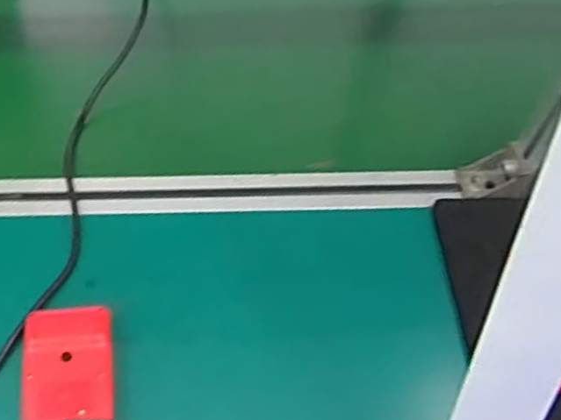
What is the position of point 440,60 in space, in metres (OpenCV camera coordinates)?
(0.198, -0.189, 0.901)

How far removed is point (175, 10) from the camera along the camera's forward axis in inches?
34.72

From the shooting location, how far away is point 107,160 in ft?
3.131

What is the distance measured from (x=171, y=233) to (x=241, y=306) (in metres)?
0.083

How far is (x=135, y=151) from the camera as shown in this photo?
3.102 feet

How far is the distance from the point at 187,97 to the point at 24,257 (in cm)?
45.1

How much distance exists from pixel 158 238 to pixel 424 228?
0.718 feet

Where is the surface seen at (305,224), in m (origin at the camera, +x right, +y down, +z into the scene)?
(0.019, 0.013, 0.561)

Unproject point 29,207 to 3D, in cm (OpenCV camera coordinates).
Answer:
(-21.3, -0.3, 53.3)

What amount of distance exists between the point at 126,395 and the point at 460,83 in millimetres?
619

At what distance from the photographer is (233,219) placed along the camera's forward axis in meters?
0.553

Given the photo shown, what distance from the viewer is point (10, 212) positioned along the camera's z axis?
52.7cm

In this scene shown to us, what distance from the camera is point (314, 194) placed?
22.80 inches

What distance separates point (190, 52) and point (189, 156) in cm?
14.1

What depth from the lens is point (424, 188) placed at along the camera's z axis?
60.9cm

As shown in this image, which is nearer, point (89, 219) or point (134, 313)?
point (134, 313)

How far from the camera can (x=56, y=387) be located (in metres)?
0.429

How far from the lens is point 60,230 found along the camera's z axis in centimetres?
51.9

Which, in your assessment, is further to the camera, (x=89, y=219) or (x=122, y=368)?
(x=89, y=219)

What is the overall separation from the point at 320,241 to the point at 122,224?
0.164m
